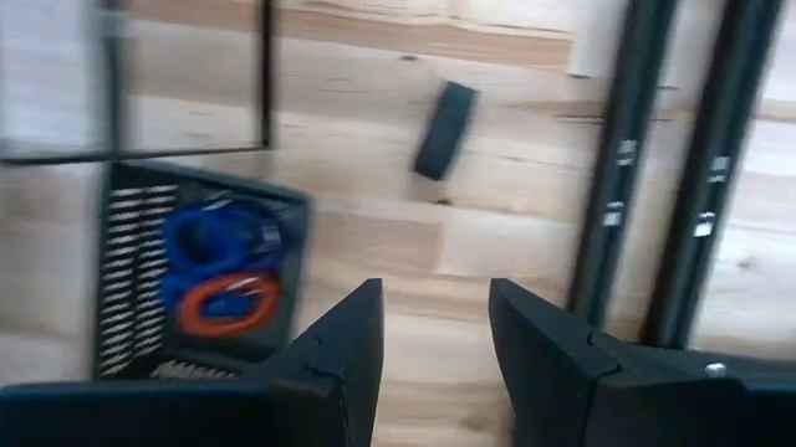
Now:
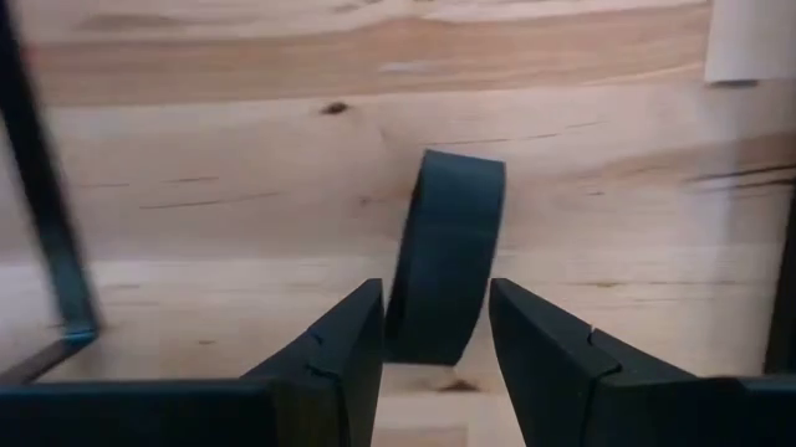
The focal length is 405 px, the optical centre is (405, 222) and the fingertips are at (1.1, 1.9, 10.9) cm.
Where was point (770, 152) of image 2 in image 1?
[593, 109]
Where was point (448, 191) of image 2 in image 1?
[454, 102]
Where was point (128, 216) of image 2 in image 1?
[303, 91]
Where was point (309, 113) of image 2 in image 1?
[396, 58]
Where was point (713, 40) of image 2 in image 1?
[571, 55]
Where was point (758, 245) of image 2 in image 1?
[586, 151]
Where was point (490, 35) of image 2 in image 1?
[480, 37]
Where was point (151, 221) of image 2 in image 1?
[313, 95]
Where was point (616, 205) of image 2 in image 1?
[523, 122]
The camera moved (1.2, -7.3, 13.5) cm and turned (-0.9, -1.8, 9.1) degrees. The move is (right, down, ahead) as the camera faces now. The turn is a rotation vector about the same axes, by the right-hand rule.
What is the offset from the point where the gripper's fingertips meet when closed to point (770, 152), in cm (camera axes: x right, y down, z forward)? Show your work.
Match in image 1: (593, 109)
Lens distortion: small
Without the rotation = (593, 109) rotated by (0.9, 1.8, -9.1) degrees = (588, 70)
Shift in x = 588 - 770 = -182 px
Pixels from centre = 588 - 405 = 183 px
Depth = (focal length * move right - pixels from centre * move ahead) / shift = (405 * 1.2 - 183 * 13.5) / (-182) = (486 - 2470.5) / (-182) = -1984.5 / (-182) = 10.9 cm
Right of the camera = (x - centre x) * depth / focal length = (770 - 405) * 10.9 / 405 = 9.8 cm
Down from the camera = (y - centre y) * depth / focal length = (152 - 222) * 10.9 / 405 = -1.9 cm
From the fingertips = (right, down, depth) - fingertips = (9.8, -1.9, 10.9) - (1.1, 1.9, 10.9) = (8.7, -3.8, 0.0) cm
Is that point where the fingertips would close? no
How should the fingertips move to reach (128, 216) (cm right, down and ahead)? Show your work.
Match in image 1: (303, 91)
Lens distortion: small
Without the rotation = (303, 91) rotated by (0.9, 1.8, -9.1) degrees = (296, 102)
Shift in x = 296 - 128 = 168 px
Pixels from centre = 296 - 405 = -109 px
Depth = (focal length * move right - pixels from centre * move ahead) / shift = (405 * 1.2 - (-109) * 13.5) / 168 = (486 - (-1471.5)) / 168 = 1957.5 / 168 = 11.7 cm
Right of the camera = (x - centre x) * depth / focal length = (128 - 405) * 11.7 / 405 = -8.0 cm
Down from the camera = (y - centre y) * depth / focal length = (216 - 222) * 11.7 / 405 = -0.2 cm
From the fingertips = (right, down, depth) - fingertips = (-8.0, -0.2, 11.7) - (1.1, 1.9, 10.9) = (-9.1, -2.1, 0.8) cm
Is that point where the fingertips would close? no
